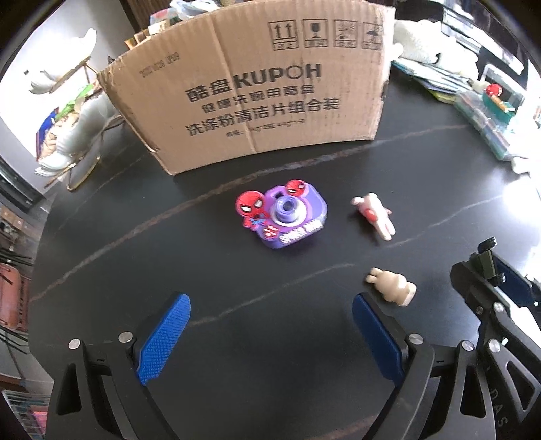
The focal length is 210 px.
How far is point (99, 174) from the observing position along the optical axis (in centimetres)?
27.5

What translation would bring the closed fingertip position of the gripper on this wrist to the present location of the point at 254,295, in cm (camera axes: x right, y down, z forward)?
(-1.2, 1.0, 2.2)

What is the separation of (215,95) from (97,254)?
233mm

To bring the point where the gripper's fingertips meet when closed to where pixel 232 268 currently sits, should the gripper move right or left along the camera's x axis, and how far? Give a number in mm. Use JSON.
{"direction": "left", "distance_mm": 31}

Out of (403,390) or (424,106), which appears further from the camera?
(424,106)

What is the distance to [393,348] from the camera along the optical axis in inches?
2.51

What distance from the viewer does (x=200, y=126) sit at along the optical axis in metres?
0.160

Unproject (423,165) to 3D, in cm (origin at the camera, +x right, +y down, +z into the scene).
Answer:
(16.3, -7.5, 17.1)

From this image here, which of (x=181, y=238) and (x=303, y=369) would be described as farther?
(x=181, y=238)

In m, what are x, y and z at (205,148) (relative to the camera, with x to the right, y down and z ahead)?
(-0.065, -0.086, 0.187)

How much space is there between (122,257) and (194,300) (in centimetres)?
11.1

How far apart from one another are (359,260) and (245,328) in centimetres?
9.9

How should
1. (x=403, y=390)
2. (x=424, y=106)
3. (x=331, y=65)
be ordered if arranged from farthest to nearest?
1. (x=424, y=106)
2. (x=331, y=65)
3. (x=403, y=390)

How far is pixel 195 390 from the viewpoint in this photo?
0.126m

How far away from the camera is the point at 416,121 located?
199mm

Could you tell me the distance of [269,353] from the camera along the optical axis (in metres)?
0.133

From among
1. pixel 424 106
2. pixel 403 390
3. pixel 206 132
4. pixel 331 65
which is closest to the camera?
pixel 403 390

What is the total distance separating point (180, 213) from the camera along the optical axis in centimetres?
19.5

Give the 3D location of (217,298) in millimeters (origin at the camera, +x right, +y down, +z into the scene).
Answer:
(-42, 49, 156)

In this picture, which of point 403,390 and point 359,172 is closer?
point 403,390

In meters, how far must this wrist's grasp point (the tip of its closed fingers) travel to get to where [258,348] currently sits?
0.048

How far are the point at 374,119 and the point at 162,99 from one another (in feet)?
0.628

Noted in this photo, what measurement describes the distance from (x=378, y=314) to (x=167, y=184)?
23.8 cm

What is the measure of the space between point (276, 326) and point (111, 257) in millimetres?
202

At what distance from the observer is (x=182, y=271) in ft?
0.557

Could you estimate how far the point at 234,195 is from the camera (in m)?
0.191

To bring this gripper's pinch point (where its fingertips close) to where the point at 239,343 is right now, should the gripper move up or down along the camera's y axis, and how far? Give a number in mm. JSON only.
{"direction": "down", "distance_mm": 45}
